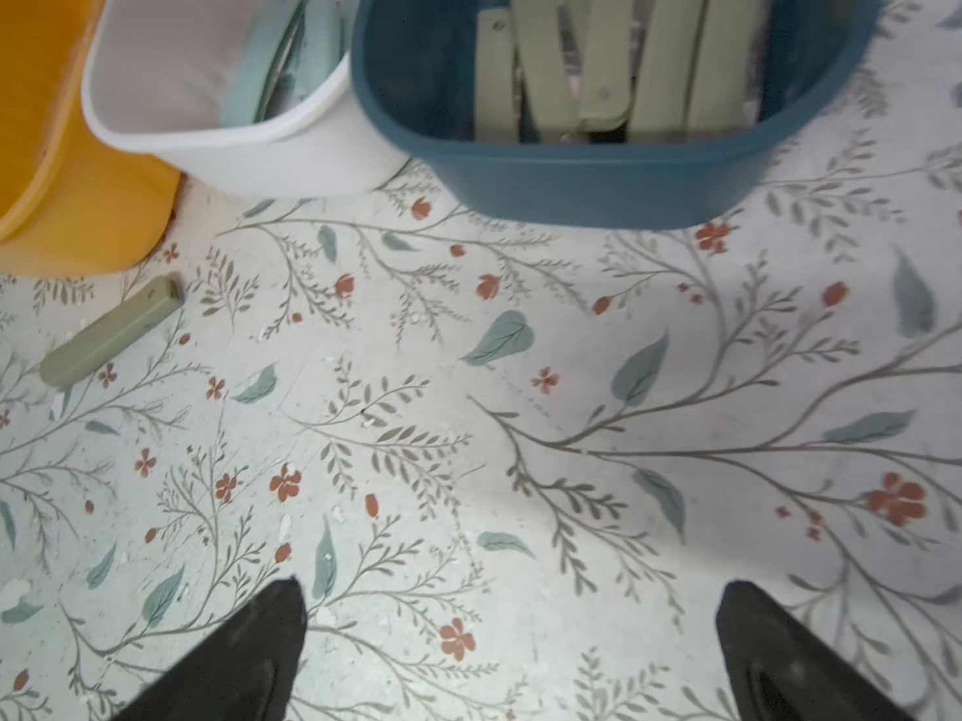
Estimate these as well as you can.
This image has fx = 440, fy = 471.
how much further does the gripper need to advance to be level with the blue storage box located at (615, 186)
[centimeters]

Around 8.5 cm.

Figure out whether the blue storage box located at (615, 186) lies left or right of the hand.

Right.

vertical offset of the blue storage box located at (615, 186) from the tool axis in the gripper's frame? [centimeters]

Up by 7.2 cm.

